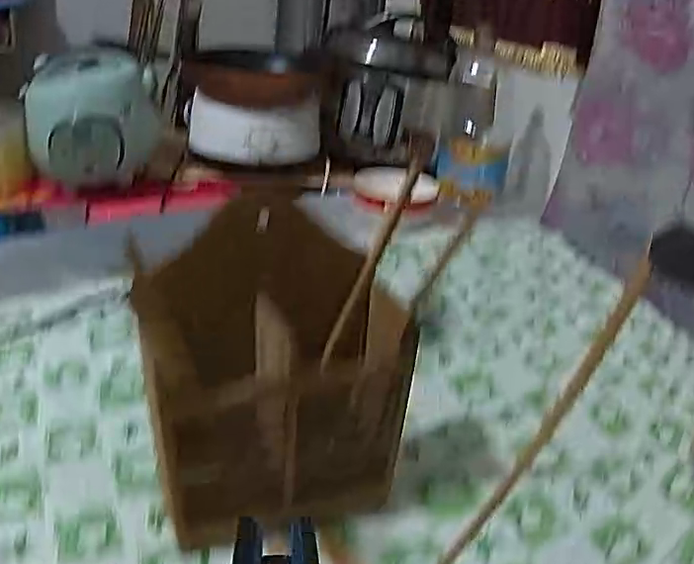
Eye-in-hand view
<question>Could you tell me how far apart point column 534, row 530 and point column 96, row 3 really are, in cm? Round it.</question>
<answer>241 centimetres.</answer>
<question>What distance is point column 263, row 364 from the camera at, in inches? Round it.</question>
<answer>13 inches.</answer>
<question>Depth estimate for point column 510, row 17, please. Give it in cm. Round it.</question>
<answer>97 centimetres.</answer>
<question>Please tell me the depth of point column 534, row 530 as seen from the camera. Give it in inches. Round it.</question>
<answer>14 inches.</answer>
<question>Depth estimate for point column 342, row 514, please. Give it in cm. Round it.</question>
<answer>37 centimetres.</answer>
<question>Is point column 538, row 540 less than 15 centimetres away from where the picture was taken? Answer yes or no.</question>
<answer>No.</answer>
